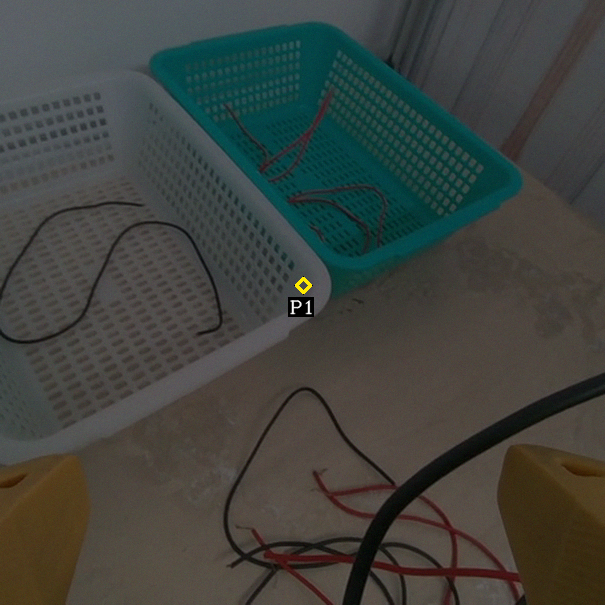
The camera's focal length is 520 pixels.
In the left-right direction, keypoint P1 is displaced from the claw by 1.2cm to the right.
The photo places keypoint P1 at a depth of 41.4cm.
